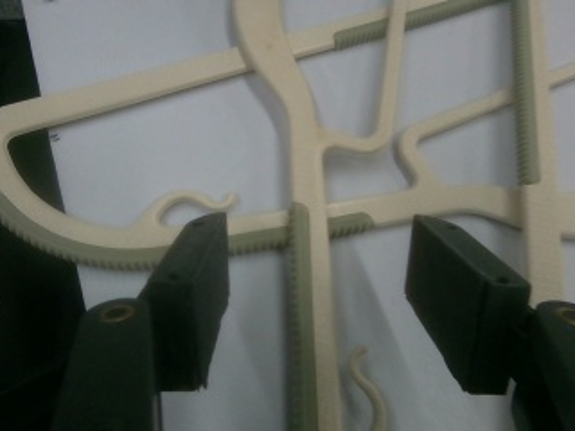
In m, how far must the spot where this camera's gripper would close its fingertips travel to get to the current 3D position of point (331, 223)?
0.019

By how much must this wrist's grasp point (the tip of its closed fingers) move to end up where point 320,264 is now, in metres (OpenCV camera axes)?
(0.002, 0.008, 0.006)

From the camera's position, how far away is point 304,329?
11.1 centimetres

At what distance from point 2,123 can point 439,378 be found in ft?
0.530

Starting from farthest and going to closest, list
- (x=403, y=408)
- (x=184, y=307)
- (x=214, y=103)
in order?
1. (x=214, y=103)
2. (x=403, y=408)
3. (x=184, y=307)

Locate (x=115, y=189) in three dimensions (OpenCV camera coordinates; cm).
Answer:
(-5.7, -0.9, 12.8)

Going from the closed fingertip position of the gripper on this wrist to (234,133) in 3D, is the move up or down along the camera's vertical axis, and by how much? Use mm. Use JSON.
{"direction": "up", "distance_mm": 36}

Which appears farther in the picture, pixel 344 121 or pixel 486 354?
pixel 344 121

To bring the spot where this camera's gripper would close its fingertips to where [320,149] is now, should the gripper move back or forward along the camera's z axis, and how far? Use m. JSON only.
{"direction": "forward", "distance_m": 0.022}

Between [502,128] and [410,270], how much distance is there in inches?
3.67

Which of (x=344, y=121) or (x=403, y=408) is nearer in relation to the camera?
(x=403, y=408)

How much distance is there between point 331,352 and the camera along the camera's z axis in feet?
0.358

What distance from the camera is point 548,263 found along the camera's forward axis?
129 mm

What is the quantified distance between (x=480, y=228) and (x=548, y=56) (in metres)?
0.095

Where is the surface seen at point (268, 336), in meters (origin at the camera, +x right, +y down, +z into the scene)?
(-0.006, 0.036, 0.116)

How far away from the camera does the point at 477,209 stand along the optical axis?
137 millimetres

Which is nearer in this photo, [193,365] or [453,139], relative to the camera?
[193,365]

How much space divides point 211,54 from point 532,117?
0.126 meters

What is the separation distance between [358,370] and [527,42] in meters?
0.153

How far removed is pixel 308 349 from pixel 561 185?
0.379 ft

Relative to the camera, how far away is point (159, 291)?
66 millimetres

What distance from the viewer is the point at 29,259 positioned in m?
0.119

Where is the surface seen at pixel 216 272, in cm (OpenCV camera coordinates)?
(-1.5, 1.2, 8.4)

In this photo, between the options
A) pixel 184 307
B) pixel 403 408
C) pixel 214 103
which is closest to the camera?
pixel 184 307

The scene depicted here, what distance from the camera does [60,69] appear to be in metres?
0.143

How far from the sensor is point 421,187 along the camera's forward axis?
13.8cm

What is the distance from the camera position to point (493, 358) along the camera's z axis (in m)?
0.072
